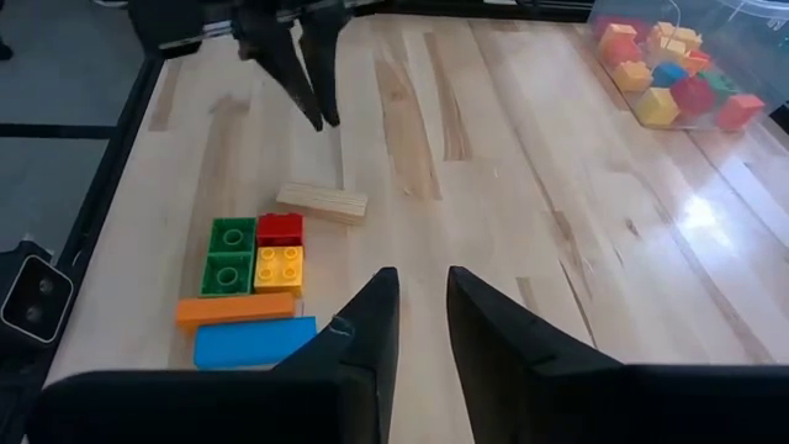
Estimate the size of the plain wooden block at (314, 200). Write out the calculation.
Real size: about 7.5 cm
Edges: (279, 193), (365, 210)
Size in the image = sqrt((365 - 279)^2 + (210 - 193)^2) = 88 px
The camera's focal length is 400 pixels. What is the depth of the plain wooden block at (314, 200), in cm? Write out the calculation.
Depth = focal length * real size / size in the image = 400 * 7.5 / 88 = 34.1 cm
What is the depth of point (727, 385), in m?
0.035
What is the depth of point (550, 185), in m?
0.386
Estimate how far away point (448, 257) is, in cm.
32.5
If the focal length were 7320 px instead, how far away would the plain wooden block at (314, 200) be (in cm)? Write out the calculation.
Depth = focal length * real size / size in the image = 7320 * 7.5 / 88 = 623.9 cm
